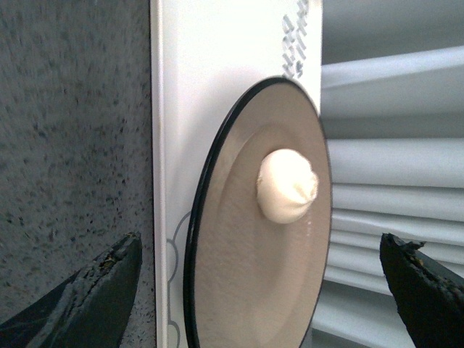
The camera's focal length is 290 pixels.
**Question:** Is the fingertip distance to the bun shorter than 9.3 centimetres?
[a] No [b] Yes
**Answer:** [a] No

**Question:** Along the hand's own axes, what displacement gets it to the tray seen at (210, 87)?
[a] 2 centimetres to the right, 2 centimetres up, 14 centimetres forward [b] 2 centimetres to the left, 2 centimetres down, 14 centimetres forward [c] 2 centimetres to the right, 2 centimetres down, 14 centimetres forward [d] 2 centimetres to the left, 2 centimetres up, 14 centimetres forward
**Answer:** [d] 2 centimetres to the left, 2 centimetres up, 14 centimetres forward

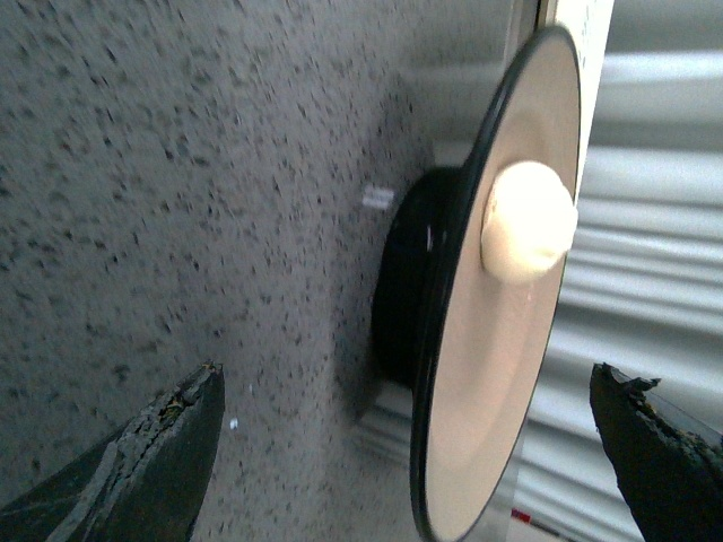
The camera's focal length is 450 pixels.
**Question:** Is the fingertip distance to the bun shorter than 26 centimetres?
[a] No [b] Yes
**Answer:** [b] Yes

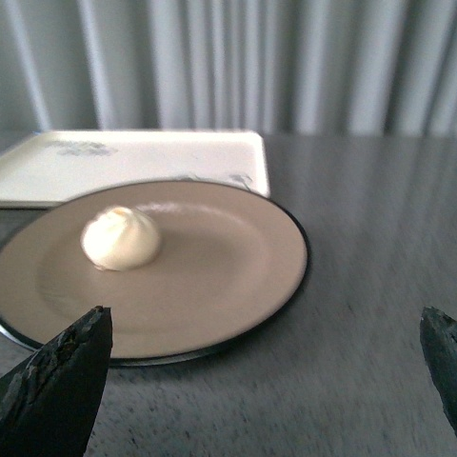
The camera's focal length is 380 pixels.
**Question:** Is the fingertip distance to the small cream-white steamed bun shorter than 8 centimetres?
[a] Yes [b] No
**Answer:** [b] No

